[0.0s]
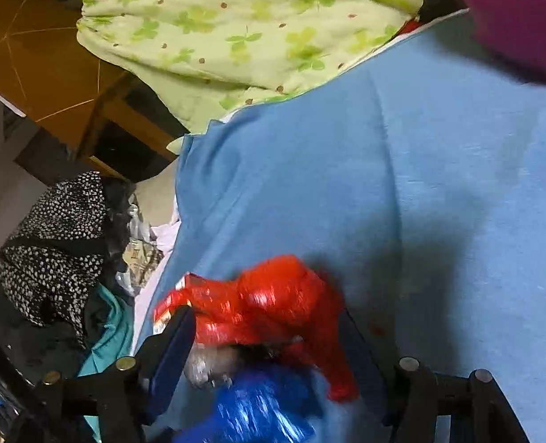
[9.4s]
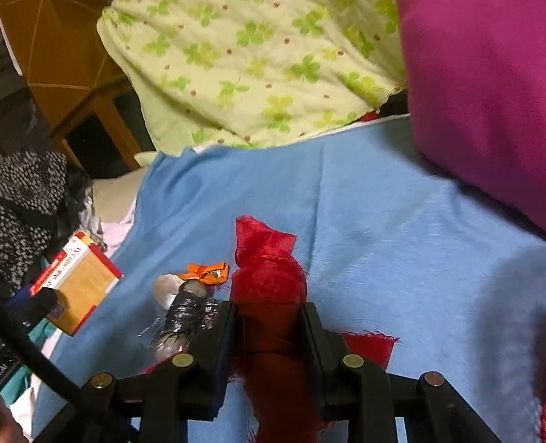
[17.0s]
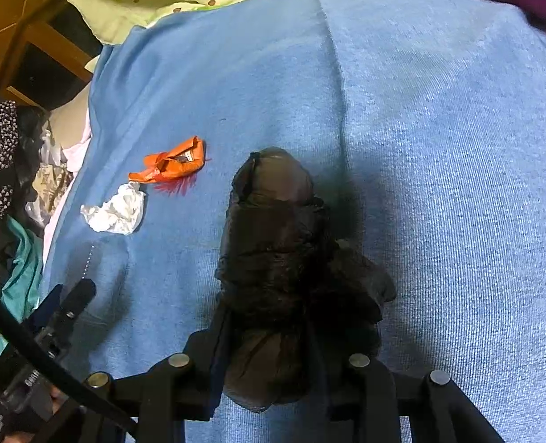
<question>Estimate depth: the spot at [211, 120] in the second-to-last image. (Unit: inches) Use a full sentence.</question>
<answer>The z-distance from the camera to the spot at [211, 120] in the second-to-last image is 33.7 inches.</answer>
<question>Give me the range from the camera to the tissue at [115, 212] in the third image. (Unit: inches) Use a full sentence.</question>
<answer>The range from the camera to the tissue at [115, 212] in the third image is 9.0 inches.</answer>
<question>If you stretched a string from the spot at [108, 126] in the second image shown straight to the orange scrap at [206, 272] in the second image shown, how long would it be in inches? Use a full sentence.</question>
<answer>The segment joining the spot at [108, 126] in the second image shown and the orange scrap at [206, 272] in the second image shown has a length of 34.2 inches.</answer>
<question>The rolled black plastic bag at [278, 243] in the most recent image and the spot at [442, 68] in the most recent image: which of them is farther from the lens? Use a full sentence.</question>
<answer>Given the rolled black plastic bag at [278, 243] in the most recent image and the spot at [442, 68] in the most recent image, the farther one from the lens is the spot at [442, 68] in the most recent image.</answer>
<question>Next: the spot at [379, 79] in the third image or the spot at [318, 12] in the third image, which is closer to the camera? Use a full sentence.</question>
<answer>Comparing how far the spot at [379, 79] in the third image and the spot at [318, 12] in the third image are from the camera, the nearer is the spot at [379, 79] in the third image.</answer>
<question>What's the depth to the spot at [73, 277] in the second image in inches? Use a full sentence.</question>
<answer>The camera is separated from the spot at [73, 277] in the second image by 6.9 inches.</answer>
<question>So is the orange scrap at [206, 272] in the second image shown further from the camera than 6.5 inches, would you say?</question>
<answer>Yes.</answer>
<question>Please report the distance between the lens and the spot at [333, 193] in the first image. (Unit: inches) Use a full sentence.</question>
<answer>The spot at [333, 193] in the first image is at a depth of 11.7 inches.</answer>
